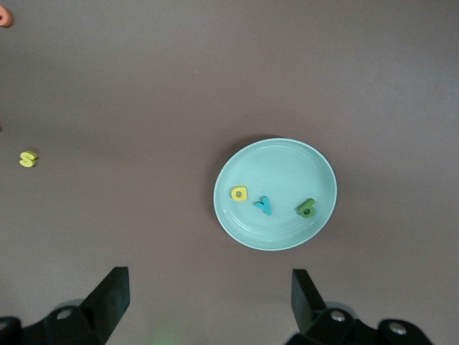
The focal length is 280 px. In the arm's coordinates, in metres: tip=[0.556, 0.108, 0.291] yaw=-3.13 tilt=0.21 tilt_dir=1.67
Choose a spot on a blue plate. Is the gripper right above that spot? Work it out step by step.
Blue plate: pixel (284, 170)
Where the gripper would land: (218, 151)
Gap right in the image ≈ 0.106 m
Gap up in the image ≈ -0.033 m
Image right, in the arm's axes = (cos(yaw), sin(yaw)) = (cos(-3.13), sin(-3.13)) = (-1.000, -0.012)
Image up, in the arm's axes = (-sin(yaw), cos(yaw)) = (0.012, -1.000)
Move = gap right * image right + gap up * image up = 0.106 * (-1.000, -0.012) + (-0.033) * (0.012, -1.000) = (-0.106, 0.032) m
Target = tip + move = (0.556, 0.108) + (-0.106, 0.032) = (0.450, 0.140) m
Length of the move = sqrt((-0.106)^2 + 0.032^2) = 0.111 m
Lined up (within 0.02 m)? 0.111 >= 0.02, so no
